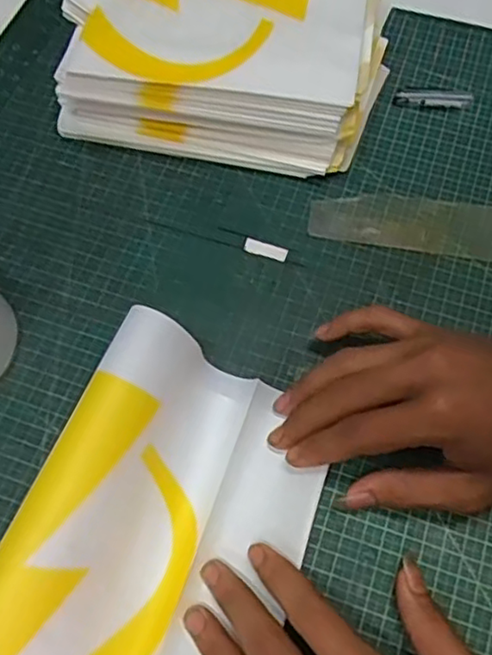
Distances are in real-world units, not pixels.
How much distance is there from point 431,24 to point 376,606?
412 mm

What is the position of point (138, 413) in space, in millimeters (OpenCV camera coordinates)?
(-52, 41, 314)

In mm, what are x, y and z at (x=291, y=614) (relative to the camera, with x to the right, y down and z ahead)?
(21, 130, 293)

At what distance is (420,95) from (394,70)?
0.031m

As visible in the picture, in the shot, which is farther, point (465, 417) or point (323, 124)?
point (323, 124)

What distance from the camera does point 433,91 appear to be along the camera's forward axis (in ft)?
1.466

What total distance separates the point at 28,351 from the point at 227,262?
5.13 inches

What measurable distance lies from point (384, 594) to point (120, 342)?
0.181 meters

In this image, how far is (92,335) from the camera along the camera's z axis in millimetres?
389

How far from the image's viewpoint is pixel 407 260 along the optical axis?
0.396 m

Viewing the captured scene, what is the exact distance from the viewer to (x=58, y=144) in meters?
0.453

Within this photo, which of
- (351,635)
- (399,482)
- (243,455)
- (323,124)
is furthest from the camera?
(323,124)

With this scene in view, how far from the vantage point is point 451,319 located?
37.9 cm

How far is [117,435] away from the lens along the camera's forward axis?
30.9 centimetres

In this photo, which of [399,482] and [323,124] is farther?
[323,124]

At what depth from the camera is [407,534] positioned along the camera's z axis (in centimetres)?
33.0

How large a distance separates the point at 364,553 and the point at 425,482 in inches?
1.95

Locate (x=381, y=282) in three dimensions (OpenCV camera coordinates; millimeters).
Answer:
(83, -28, 391)

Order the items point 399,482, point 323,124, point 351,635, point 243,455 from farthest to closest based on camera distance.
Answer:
point 323,124 > point 243,455 > point 399,482 > point 351,635

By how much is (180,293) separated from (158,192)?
7.8 cm

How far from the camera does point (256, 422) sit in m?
0.359

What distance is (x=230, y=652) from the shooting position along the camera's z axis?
0.296 meters

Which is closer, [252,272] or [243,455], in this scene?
[243,455]
